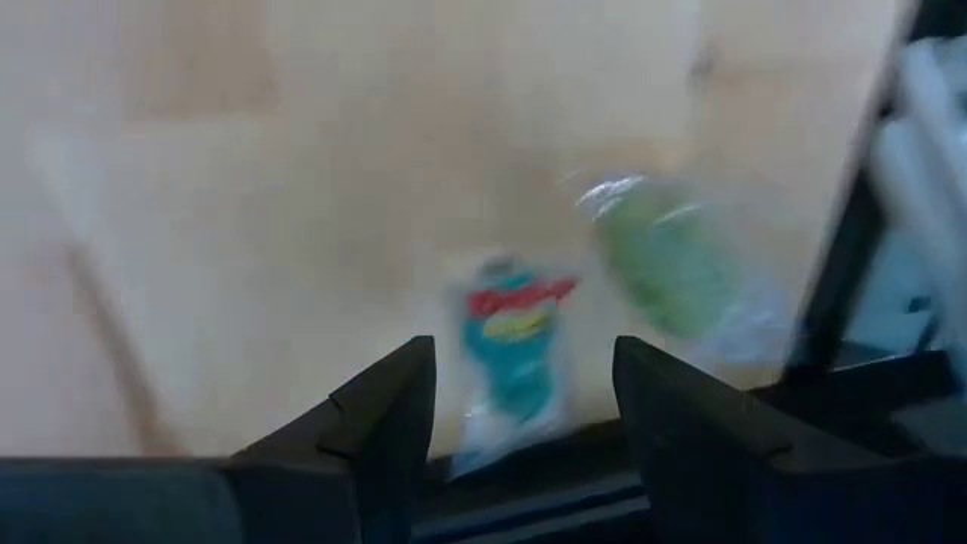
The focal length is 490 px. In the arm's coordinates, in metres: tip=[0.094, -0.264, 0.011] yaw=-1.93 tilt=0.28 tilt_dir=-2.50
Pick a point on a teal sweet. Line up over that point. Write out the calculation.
Teal sweet: at (514, 340)
Where the gripper would land: (500, 300)
Error right in the picture ≈ 0.004 m
Error up in the picture ≈ -0.014 m
Picture right, in the arm's axes = (cos(yaw), sin(yaw)) = (cos(-1.93), sin(-1.93)) = (-0.352, -0.936)
Picture up, in the arm's axes = (-sin(yaw), cos(yaw)) = (0.936, -0.352)
Move = error right × picture right + error up × picture up = 0.004 × (-0.352, -0.936) + (-0.014) × (0.936, -0.352) = (-0.015, 0.001) m
New position = tip + move = (0.094, -0.264) + (-0.015, 0.001) = (0.079, -0.263) m
Length of the move = √((-0.015)² + 0.001²) = 0.015 m
Lined up before moving (within 0.02 m)? 0.015 < 0.02, so yes
